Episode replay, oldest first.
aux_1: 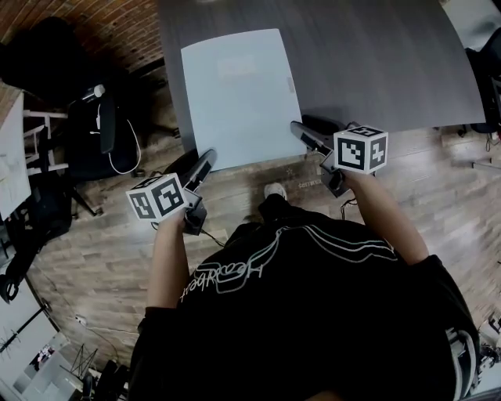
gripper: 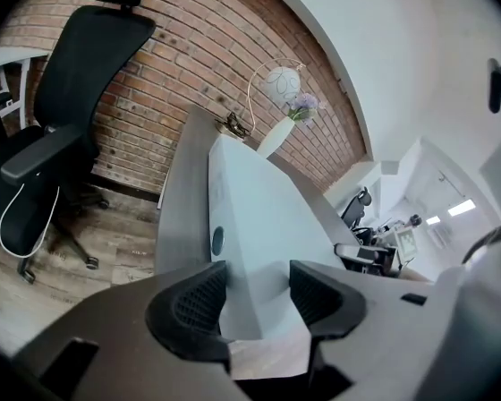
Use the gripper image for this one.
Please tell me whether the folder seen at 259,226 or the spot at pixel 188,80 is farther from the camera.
The spot at pixel 188,80
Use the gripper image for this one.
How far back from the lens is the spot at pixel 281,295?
9.2 centimetres
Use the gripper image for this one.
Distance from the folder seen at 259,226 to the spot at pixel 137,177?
101.4 centimetres
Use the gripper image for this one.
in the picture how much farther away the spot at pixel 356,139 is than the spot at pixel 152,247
31.8 centimetres
